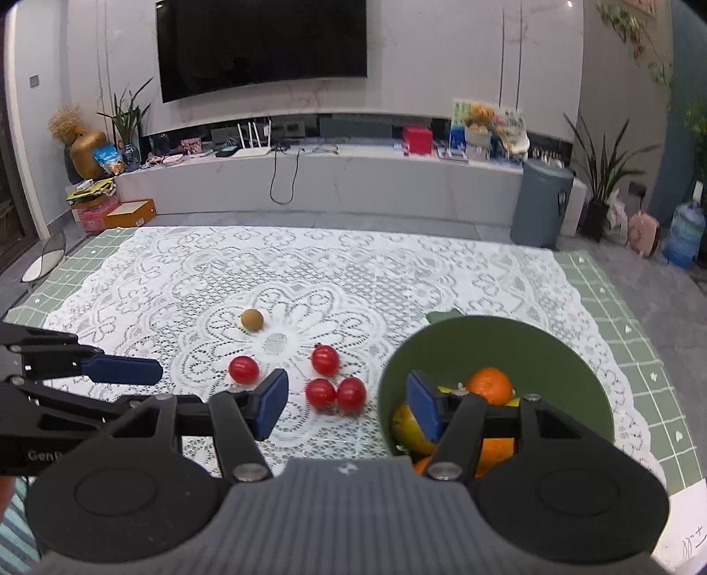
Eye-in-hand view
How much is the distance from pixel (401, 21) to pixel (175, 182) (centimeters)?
Looks like 152.5 cm.
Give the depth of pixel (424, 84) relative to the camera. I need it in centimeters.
142.5 cm, roughly.
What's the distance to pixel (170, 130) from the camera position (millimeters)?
I'd say 1735 mm.
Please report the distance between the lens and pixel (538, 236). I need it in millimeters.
It's about 1335 mm away.
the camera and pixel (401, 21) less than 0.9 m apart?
no
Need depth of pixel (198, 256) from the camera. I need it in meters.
Looks like 0.551 m.
